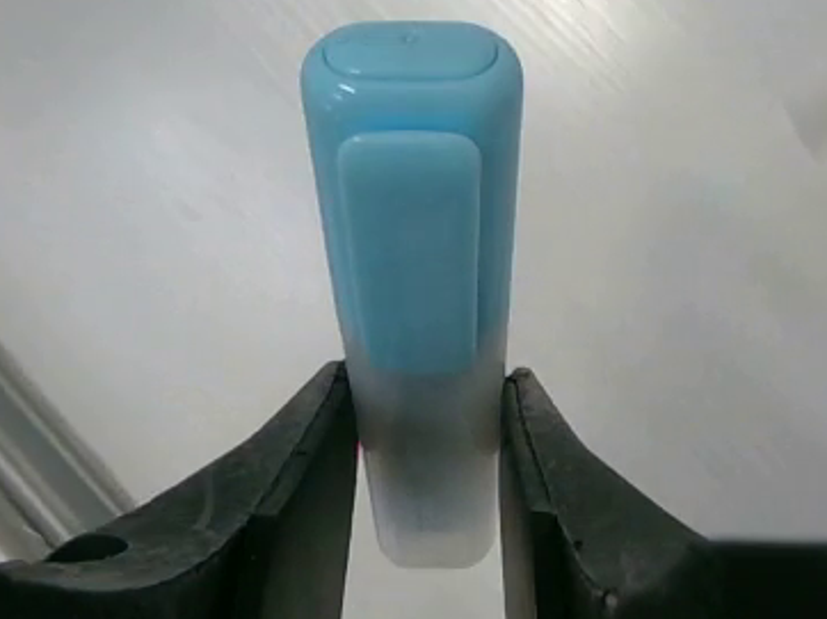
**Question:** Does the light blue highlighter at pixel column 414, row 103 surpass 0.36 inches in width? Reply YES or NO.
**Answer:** YES

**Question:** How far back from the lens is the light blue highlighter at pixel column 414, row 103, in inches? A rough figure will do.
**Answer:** I'd say 3 inches.

